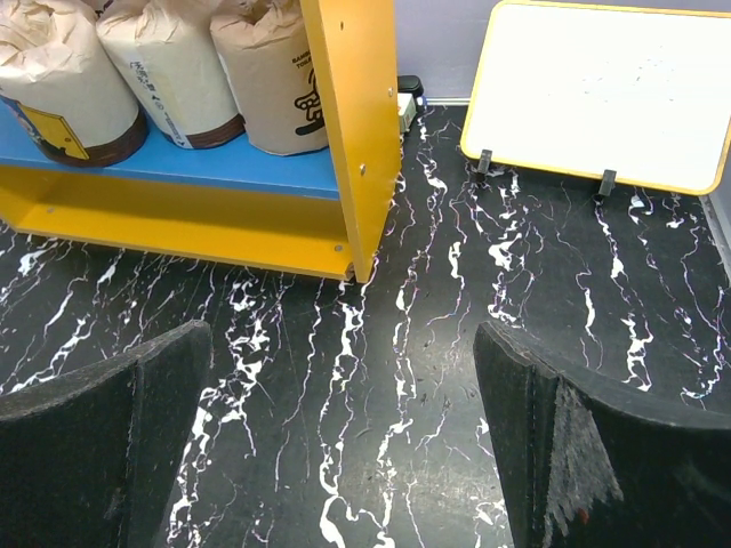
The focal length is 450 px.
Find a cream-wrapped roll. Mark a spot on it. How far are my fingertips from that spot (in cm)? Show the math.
Where the fingertips would meet: pixel (341, 329), depth ≈ 14.9 cm
Cream-wrapped roll: pixel (62, 88), depth ≈ 36.5 cm
Forward = object depth - fingertip depth = 36.5 - 14.9 = 21.6 cm
Right of the fingertips ≈ -24.2 cm
Down from the fingertips ≈ -17.3 cm
Straight-line distance = √(forward² + right² + down²) = √(21.6² + (-24.2)² + (-17.3)²) = 36.8 cm
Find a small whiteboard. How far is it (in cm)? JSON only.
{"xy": [587, 90], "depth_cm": 54.4}
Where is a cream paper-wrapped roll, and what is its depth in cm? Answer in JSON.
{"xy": [158, 42], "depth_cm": 36.2}
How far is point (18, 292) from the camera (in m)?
0.55
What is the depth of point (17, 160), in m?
0.48
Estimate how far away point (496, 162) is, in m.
0.60
